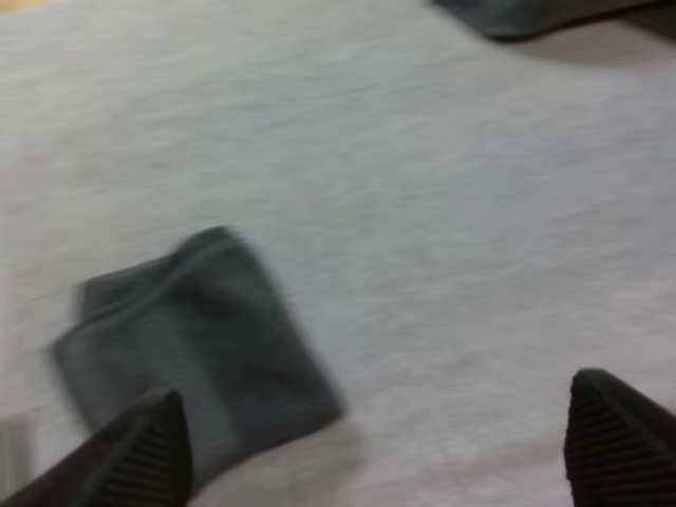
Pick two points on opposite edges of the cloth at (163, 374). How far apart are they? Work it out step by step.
Real size ≈ 13.0 cm
Edges: (82, 413), (285, 316)
Size in pixels = √((285 - 82)² + (413 - 316)²) = 225 px
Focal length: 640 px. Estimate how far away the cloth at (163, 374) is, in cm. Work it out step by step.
Depth = focal length × real size / size in pixels = 640 × 13.0 / 225 = 37.0 cm
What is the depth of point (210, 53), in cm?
55.5
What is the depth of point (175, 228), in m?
0.470
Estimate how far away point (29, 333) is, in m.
0.436
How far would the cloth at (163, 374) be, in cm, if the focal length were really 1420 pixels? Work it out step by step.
Depth = focal length × real size / size in pixels = 1420 × 13.0 / 225 = 82.0 cm
